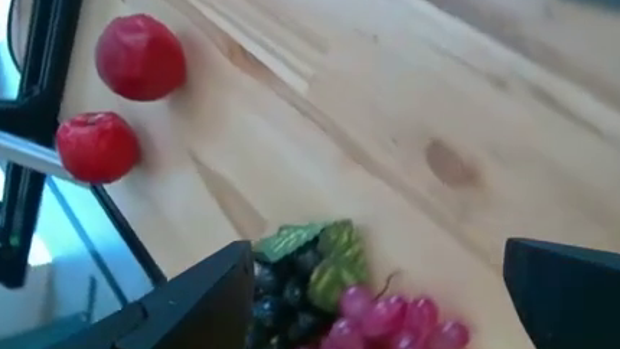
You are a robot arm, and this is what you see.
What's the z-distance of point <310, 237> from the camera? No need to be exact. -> approximately 11 in
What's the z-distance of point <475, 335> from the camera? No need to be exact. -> approximately 9 in
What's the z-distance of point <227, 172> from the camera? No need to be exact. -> approximately 14 in
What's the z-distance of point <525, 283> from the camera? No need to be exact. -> approximately 4 in
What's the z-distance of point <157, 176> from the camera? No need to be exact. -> approximately 17 in
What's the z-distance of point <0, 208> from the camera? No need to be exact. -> approximately 26 in
